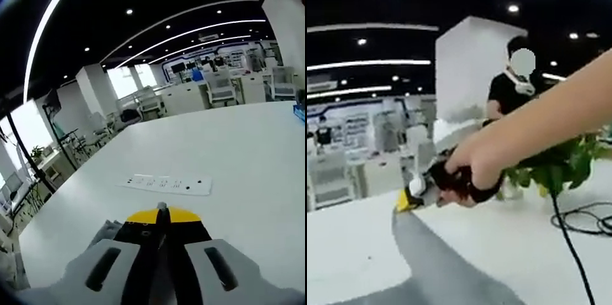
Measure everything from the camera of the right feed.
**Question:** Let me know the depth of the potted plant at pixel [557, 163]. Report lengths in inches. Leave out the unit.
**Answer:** 26.5

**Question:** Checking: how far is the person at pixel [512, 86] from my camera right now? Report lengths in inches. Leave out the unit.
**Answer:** 67.2

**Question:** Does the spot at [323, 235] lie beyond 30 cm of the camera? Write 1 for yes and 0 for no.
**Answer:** 1

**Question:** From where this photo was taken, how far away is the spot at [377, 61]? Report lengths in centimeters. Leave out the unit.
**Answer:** 512.8

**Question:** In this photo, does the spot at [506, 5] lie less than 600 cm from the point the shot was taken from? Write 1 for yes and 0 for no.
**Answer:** 1

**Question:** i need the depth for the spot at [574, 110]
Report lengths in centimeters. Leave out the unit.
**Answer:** 22.4

